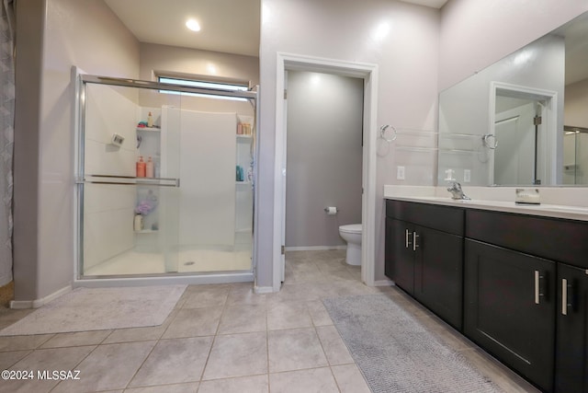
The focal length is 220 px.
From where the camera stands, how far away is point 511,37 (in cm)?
152

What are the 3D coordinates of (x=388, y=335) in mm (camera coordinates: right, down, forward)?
(561, 827, 1315)

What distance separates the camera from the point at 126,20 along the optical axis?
97.3 inches

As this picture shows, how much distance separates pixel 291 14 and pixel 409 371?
253cm

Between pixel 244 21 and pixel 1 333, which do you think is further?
pixel 244 21

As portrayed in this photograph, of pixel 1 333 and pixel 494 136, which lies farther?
pixel 494 136

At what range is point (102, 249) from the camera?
83.7 inches

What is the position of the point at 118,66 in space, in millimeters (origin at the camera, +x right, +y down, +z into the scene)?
(-1957, -1449, 2469)

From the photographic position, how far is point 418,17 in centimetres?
205

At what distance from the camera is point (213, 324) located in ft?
4.62

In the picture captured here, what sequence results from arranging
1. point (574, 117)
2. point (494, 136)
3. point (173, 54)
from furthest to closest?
point (173, 54) > point (494, 136) > point (574, 117)

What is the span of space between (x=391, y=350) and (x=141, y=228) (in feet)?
8.28

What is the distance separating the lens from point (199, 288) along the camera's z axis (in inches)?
76.2

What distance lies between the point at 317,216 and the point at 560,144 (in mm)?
2329

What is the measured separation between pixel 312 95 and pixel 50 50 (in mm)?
2575

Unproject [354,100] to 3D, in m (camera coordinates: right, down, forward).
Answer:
(0.89, -1.41, 3.25)

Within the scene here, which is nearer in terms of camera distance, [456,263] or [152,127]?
[456,263]

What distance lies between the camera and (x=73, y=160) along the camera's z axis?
185 cm

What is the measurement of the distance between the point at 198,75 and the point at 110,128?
1343 mm

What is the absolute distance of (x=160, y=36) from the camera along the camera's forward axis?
8.97 ft

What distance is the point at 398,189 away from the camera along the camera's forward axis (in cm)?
201

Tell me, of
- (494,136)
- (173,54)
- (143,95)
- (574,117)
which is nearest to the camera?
(574,117)

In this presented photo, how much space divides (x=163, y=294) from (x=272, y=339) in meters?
1.10
